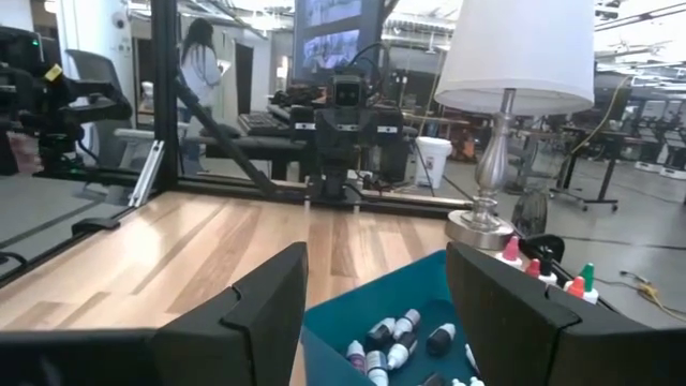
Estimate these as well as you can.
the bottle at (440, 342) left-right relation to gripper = right
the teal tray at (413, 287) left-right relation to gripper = right
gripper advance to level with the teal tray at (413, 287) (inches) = 10.0
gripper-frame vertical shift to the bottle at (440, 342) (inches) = down by 8.2
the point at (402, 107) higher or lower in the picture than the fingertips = higher
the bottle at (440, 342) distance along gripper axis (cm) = 18.3
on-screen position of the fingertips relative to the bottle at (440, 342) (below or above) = above
